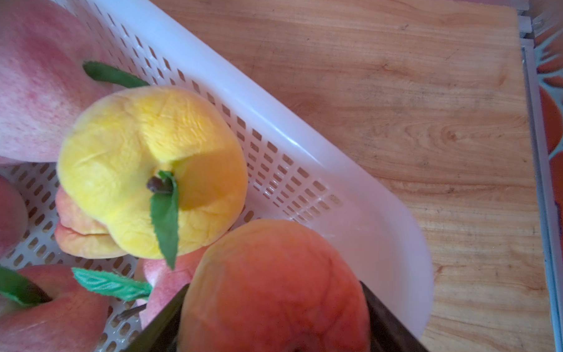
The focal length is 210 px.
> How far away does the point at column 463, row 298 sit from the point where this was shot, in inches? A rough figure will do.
The camera sees the point at column 463, row 298 at a depth of 8 inches.
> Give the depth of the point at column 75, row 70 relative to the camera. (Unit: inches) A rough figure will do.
From the lens, the point at column 75, row 70 is about 4 inches away.
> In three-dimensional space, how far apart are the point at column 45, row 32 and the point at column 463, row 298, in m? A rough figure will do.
The vector from the point at column 45, row 32 to the point at column 463, row 298 has a length of 0.34 meters.
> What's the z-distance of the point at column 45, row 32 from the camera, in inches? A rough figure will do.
The point at column 45, row 32 sits 4 inches from the camera.
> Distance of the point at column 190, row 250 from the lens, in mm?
The point at column 190, row 250 lies at roughly 100 millimeters from the camera.
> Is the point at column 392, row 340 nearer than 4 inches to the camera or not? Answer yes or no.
yes
